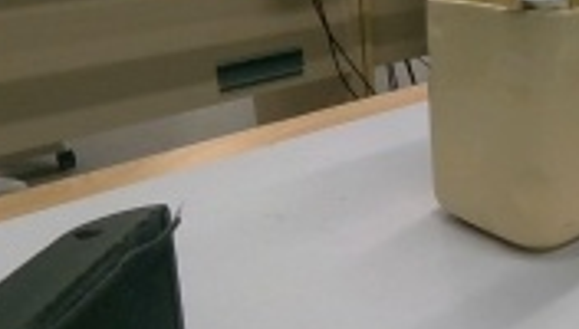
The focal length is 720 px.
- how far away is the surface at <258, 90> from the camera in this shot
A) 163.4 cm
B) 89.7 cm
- A)
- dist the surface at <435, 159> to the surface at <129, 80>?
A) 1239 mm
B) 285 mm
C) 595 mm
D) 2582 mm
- A)
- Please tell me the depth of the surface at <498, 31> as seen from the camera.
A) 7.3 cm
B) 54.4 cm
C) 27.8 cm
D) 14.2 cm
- C)
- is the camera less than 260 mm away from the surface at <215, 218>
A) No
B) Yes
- A)
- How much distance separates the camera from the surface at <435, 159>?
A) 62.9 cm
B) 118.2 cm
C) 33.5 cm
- C)
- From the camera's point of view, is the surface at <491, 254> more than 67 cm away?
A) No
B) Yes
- A)
